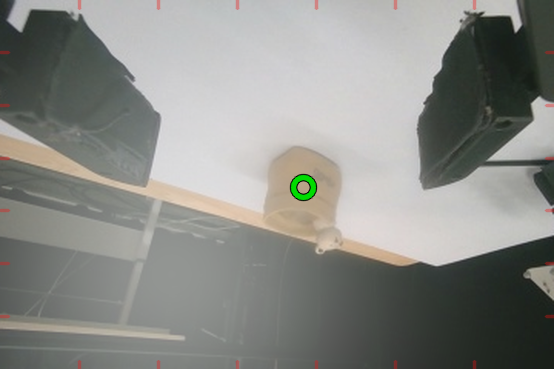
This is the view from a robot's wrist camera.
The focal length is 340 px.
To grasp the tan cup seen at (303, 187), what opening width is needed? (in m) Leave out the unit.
0.078
